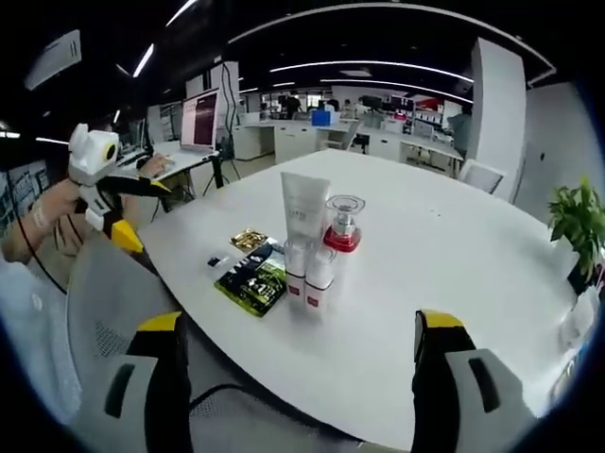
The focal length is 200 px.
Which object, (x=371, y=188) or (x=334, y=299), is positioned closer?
(x=334, y=299)

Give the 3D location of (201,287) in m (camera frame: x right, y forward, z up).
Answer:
(-0.172, 0.306, -0.106)

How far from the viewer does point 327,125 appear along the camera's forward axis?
275.0 cm

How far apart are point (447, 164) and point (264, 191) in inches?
170.38

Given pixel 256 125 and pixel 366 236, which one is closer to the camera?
pixel 366 236

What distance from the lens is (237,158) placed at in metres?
3.586

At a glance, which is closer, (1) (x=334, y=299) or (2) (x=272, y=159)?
(1) (x=334, y=299)

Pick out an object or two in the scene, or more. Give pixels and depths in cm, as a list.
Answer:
- bottles [314, 258]: 20.5 cm

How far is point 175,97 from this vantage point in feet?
11.247

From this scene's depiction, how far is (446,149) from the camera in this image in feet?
6.373

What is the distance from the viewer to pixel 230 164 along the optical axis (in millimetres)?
3474

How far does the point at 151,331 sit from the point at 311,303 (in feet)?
0.630

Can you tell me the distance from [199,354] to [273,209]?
1.332 feet

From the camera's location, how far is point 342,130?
235.7cm

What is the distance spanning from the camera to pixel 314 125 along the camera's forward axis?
2.695 metres

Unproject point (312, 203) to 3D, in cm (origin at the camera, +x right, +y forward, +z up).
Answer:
(1.3, 21.5, 2.5)

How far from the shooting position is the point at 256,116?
3396mm

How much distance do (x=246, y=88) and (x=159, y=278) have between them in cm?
581.9
